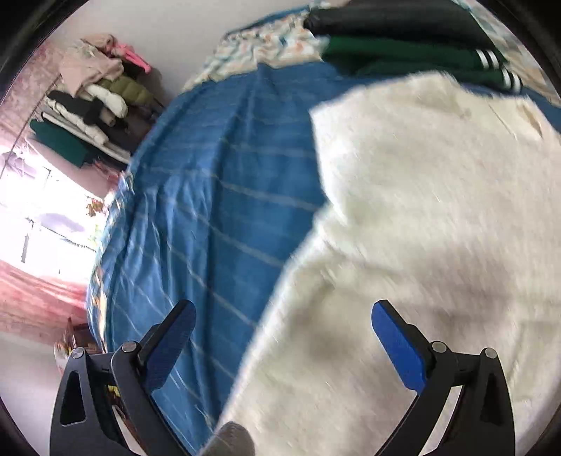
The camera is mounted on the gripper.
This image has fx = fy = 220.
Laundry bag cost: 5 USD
- Where along the depth axis is the blue bedspread at 210,217, counting from the camera (cm)?
- 28.0 centimeters.
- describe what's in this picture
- A wrist camera view of a gripper above a bed with a fluffy white garment laid out on it, some dark folded clothes behind, and a pile of clothes off to the left.
- If I'm looking through this camera, how far away is point 338,382 (cm)?
- 13.7 centimeters.
- camera to point 273,387 distance pls
Give it in cm.
- 14.9 centimeters.
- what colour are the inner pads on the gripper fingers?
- The inner pads are blue.
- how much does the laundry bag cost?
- The laundry bag costs 5 USD.
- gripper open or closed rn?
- It's open.
